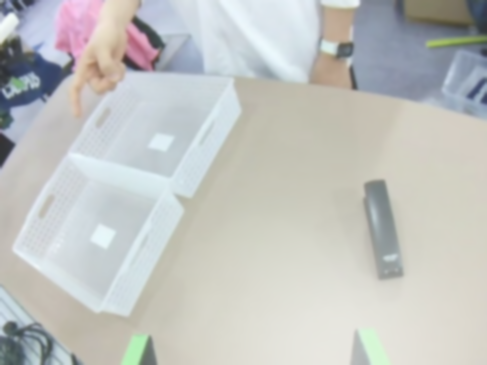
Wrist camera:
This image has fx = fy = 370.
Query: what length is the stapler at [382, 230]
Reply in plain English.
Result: around 12.2 centimetres
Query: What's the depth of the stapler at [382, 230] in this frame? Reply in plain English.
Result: Close to 42.0 centimetres.
